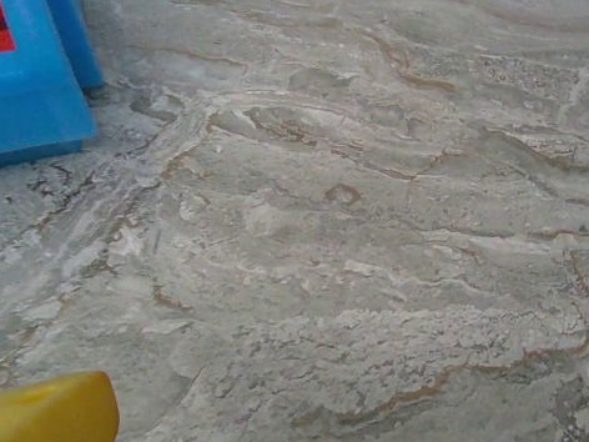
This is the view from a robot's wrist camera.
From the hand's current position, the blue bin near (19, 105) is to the left.
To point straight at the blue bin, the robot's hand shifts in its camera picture up.
